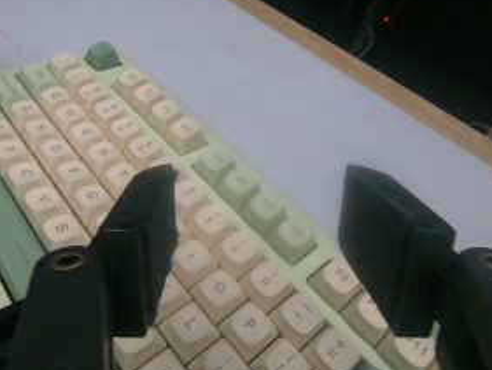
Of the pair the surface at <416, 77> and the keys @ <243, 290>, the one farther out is the surface at <416, 77>.
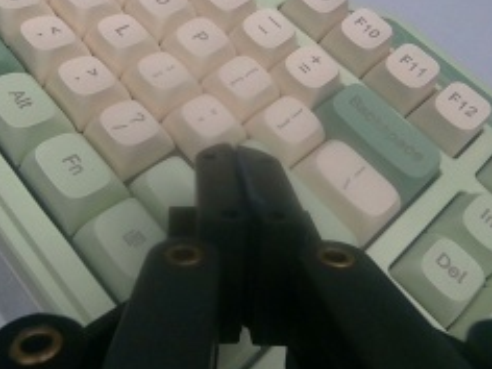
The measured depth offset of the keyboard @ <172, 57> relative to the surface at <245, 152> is 3.0 centimetres.
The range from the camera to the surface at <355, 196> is 12.1 centimetres.
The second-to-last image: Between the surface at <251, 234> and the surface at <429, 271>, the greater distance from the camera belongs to the surface at <251, 234>.
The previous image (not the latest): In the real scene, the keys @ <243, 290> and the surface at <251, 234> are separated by 3.0 centimetres, point to point.
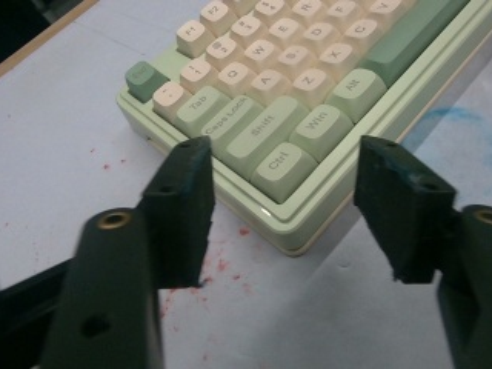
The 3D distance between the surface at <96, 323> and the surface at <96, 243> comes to 2.0 centimetres.
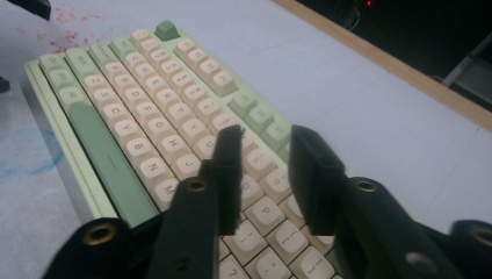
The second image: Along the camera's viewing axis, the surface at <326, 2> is 15.2 centimetres out.
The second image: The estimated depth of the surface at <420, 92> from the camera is 14.4 centimetres.
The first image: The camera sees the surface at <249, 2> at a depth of 49.0 centimetres.
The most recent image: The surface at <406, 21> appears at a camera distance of 134.2 centimetres.
